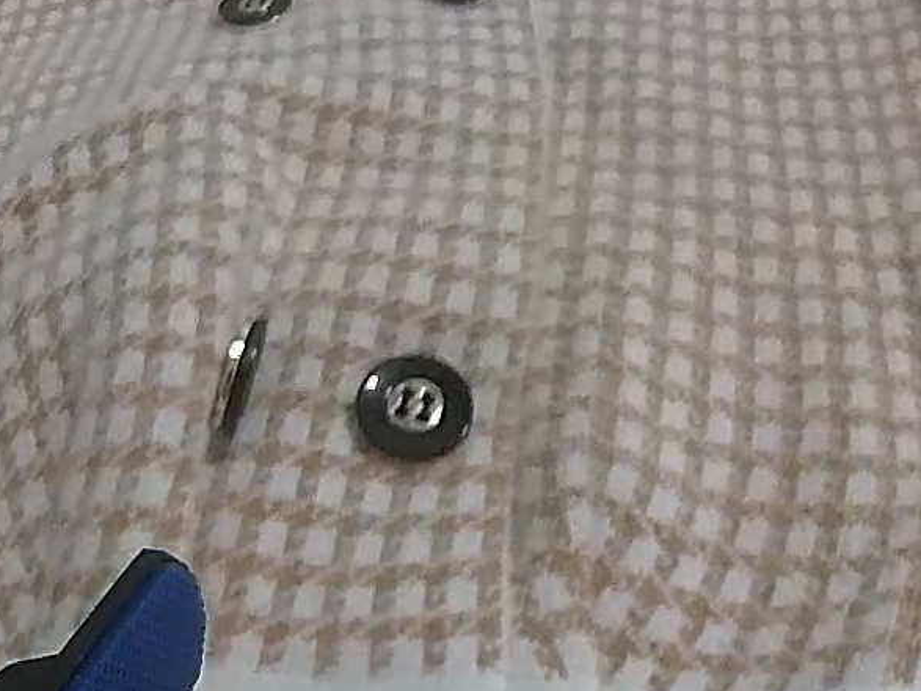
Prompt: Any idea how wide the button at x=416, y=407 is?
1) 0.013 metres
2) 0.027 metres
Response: 2) 0.027 metres

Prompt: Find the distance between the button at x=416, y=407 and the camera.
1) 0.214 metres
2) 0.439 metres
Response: 1) 0.214 metres

